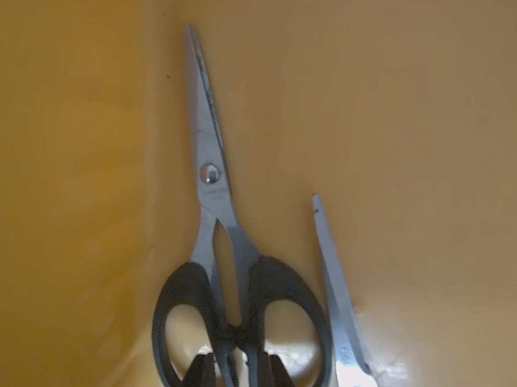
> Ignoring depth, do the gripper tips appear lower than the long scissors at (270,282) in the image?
Yes.
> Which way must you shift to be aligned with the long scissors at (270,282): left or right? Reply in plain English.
With respect to the fingers, the long scissors at (270,282) is located on the right.
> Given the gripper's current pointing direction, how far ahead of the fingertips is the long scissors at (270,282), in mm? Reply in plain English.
To be level with the long scissors at (270,282), the gripper must still advance 17 millimeters.
